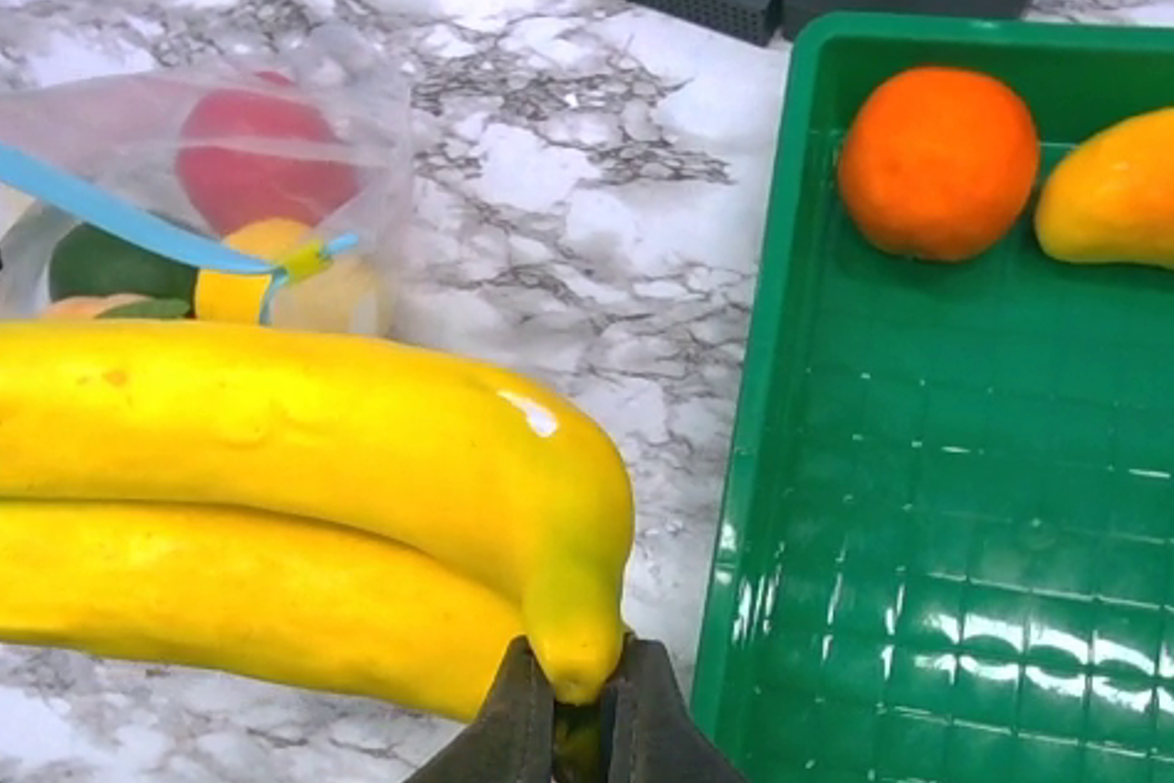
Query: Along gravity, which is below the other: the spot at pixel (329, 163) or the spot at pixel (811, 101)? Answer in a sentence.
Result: The spot at pixel (329, 163) is lower.
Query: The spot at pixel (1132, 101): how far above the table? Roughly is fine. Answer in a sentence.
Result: It's 3 centimeters up.
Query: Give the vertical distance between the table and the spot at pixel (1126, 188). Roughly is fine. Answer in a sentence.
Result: Its height is 5 centimeters.
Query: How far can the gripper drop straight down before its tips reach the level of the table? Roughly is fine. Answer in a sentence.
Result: The tips are 27 centimeters up.
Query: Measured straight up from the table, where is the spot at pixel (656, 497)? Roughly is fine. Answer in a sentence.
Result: It's 0 centimeters up.
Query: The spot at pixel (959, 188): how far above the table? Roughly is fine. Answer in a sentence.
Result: Its height is 7 centimeters.
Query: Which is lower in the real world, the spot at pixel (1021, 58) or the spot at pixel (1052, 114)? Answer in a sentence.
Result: It's the spot at pixel (1052, 114).
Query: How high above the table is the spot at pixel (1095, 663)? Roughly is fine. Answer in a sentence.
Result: Its height is 0 centimeters.
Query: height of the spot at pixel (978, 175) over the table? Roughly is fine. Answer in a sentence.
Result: Its height is 7 centimeters.
